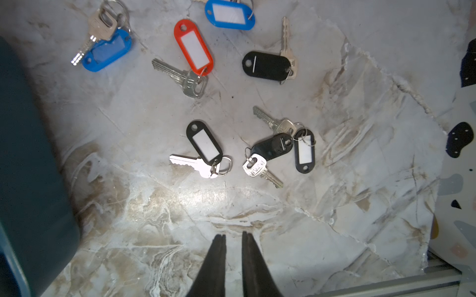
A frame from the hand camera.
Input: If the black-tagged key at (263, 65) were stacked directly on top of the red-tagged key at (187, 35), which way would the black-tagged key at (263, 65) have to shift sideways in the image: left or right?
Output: left
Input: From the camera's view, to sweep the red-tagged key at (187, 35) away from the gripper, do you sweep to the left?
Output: yes
